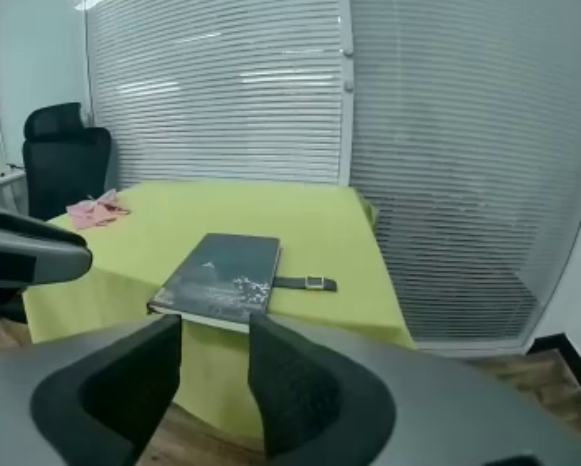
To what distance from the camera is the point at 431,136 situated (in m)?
0.755

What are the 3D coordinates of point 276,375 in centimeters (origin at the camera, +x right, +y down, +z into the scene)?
(-0.3, 5.6, 9.5)

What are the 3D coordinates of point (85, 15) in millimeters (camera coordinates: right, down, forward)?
(-837, -934, 579)

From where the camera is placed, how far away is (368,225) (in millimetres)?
557

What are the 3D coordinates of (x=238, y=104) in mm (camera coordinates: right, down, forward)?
(-159, -426, 751)

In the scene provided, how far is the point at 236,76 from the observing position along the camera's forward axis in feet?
2.327

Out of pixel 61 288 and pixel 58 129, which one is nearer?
pixel 61 288

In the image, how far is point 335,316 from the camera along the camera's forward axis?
0.313 meters

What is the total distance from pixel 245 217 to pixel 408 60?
69.0 cm

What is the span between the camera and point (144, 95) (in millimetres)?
747

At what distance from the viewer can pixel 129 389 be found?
6.6 centimetres

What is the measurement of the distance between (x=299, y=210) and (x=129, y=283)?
41.8cm

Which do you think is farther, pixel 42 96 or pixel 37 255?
pixel 42 96

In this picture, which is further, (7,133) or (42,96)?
(7,133)

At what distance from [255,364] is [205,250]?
32.4 centimetres

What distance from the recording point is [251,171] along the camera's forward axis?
84.7cm

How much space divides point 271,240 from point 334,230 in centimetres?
14.7

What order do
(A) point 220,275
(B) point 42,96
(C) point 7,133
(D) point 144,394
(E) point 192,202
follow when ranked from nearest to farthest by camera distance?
1. (D) point 144,394
2. (A) point 220,275
3. (E) point 192,202
4. (B) point 42,96
5. (C) point 7,133

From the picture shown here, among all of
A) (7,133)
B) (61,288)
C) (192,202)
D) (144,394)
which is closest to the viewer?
(144,394)

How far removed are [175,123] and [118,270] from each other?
0.667 meters

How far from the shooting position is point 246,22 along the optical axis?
0.628 meters

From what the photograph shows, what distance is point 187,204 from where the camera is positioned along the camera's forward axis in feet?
2.092

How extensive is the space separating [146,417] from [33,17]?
70.94 inches
